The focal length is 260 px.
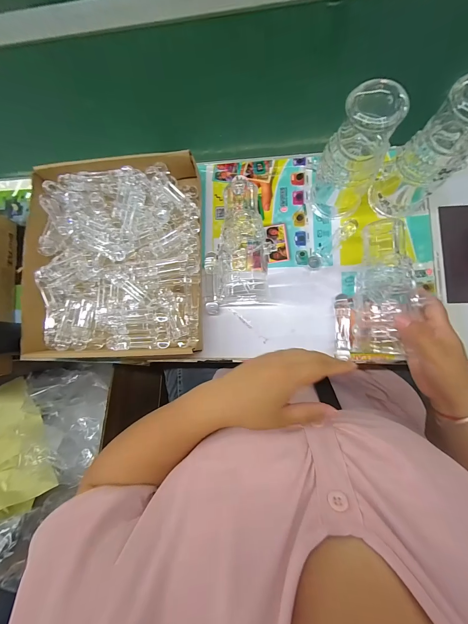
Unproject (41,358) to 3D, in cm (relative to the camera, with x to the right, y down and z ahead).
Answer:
(-30.8, 7.4, 41.9)

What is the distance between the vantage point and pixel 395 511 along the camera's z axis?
0.195m

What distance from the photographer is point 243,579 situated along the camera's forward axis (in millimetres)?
170

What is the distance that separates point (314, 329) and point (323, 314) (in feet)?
0.091

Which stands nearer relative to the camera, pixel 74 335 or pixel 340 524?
pixel 340 524

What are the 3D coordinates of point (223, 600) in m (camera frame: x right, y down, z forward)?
(-0.007, 0.179, 0.163)

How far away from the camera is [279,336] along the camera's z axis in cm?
40.9

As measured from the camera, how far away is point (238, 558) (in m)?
0.179

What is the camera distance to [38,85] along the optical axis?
0.965m

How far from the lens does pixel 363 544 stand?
7.18 inches

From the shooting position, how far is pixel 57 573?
0.663 ft

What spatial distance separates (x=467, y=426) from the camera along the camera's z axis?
29.7 cm

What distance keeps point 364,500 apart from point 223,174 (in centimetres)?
46.2

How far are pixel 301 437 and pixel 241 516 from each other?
0.296 ft

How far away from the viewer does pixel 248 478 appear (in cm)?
22.3

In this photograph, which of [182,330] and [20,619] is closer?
[20,619]

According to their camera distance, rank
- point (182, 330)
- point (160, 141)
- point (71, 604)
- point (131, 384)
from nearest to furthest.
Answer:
point (71, 604)
point (182, 330)
point (131, 384)
point (160, 141)

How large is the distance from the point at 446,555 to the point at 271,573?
0.377 ft

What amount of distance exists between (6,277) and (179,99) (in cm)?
68.3

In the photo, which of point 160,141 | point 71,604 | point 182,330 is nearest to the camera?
point 71,604

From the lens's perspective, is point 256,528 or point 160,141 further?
point 160,141

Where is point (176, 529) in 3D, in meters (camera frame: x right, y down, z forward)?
(-0.045, 0.170, 0.204)

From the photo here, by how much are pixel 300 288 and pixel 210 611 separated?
358 mm
